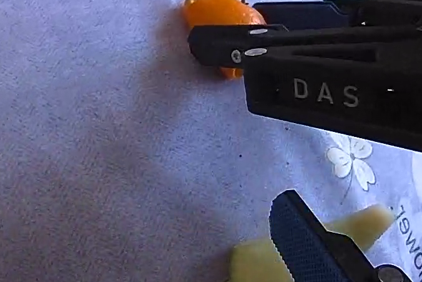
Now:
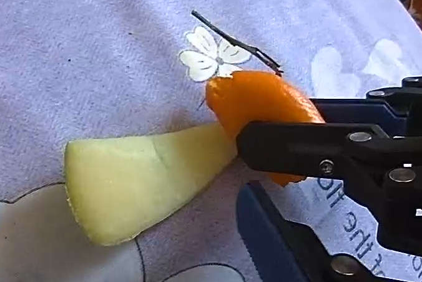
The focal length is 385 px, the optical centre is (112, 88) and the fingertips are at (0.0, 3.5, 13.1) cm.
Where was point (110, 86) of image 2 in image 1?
[275, 183]
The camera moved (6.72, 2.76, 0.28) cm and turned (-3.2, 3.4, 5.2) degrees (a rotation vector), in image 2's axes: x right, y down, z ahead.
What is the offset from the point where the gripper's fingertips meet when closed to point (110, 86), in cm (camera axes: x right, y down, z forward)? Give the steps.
In image 1: (275, 183)
Lens distortion: too large to triangulate
Depth by eye ≈ 15.9 cm
Right of the camera = (x − centre x) × depth ÷ focal length = (110 − 112) × 15.9 ÷ 385 = -0.1 cm
Down from the camera = (y − centre y) × depth ÷ focal length = (86 − 88) × 15.9 ÷ 385 = -0.1 cm
From the fingertips = (right, down, depth) − fingertips = (-0.1, -0.1, 15.9) − (0.0, 3.5, 13.1) = (-0.1, -3.6, 2.8) cm
Between the fingers? no
